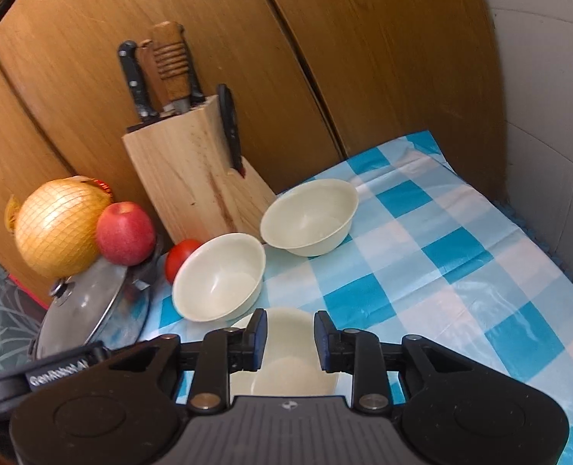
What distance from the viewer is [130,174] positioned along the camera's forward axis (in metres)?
0.386

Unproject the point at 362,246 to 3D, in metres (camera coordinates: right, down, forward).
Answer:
(0.083, 0.014, 0.306)

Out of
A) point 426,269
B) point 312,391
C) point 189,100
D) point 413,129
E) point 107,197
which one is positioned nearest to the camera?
point 312,391

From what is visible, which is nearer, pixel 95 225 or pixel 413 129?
pixel 95 225

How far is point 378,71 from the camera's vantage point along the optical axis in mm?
359

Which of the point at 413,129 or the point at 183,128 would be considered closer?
the point at 183,128

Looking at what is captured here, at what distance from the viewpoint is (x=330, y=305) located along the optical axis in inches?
10.54

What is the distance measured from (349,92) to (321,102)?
44mm

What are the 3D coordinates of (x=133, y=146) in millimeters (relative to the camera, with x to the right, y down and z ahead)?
(-180, -104, 292)

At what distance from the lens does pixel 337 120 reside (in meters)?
0.400

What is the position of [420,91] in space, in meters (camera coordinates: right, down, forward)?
(0.213, -0.231, 0.385)

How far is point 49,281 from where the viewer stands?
479 millimetres

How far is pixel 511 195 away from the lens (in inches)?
21.00

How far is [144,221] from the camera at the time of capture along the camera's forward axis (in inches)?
12.97

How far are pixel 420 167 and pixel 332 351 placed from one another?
1.150ft

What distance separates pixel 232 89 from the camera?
351mm

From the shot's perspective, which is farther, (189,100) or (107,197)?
(107,197)

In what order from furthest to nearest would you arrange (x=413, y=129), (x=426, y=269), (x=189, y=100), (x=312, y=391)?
(x=413, y=129)
(x=189, y=100)
(x=426, y=269)
(x=312, y=391)

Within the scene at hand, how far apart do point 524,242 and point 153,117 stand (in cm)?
42.8

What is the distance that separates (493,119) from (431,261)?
1.356ft

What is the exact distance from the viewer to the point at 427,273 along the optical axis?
244mm

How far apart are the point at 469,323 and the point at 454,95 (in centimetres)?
40.0

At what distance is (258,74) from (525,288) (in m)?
0.395
